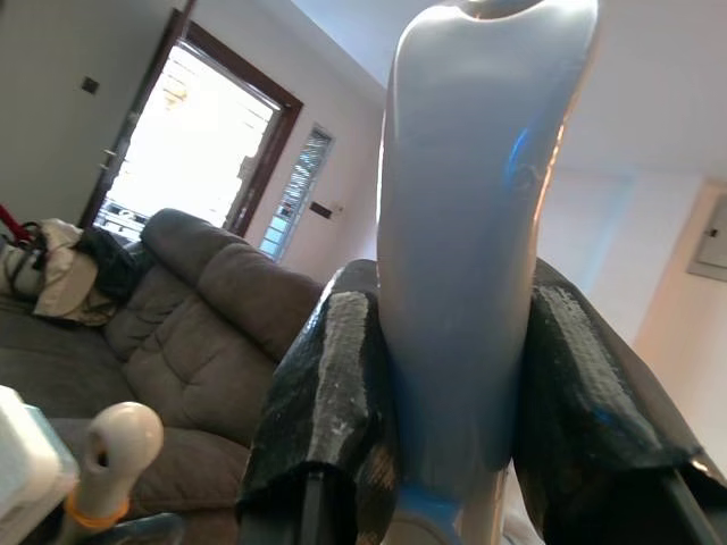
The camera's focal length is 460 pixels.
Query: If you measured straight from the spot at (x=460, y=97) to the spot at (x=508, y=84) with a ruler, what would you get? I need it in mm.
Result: Around 6 millimeters.
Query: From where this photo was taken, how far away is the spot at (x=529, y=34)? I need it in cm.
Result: Around 6.1 centimeters.
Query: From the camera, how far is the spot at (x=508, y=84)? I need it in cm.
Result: Around 6.2 centimeters.
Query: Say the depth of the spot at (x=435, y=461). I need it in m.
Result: Around 0.068 meters.
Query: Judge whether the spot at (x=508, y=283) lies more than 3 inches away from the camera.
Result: No.
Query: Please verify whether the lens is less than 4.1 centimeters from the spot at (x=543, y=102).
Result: No.
